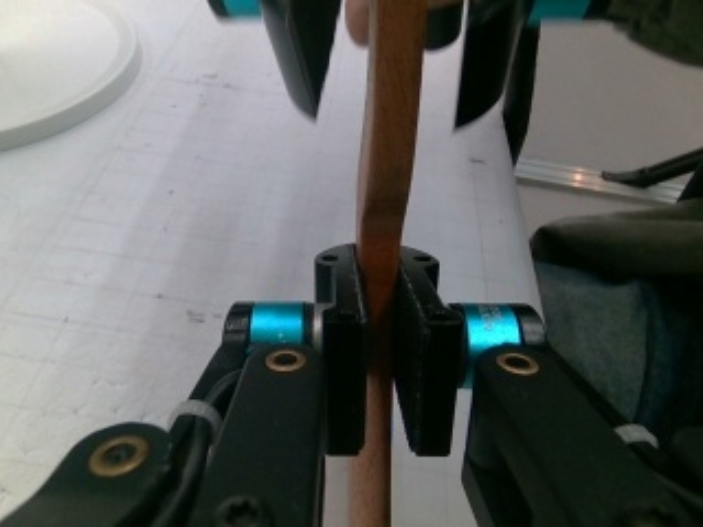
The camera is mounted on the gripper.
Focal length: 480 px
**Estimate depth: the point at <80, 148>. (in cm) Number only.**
27.2

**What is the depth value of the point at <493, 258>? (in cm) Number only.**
25.7

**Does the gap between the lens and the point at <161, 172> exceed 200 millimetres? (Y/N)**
Y

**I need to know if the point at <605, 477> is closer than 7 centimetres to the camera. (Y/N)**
Y

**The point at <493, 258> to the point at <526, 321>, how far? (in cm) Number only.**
17.9

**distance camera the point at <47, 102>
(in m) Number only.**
0.277

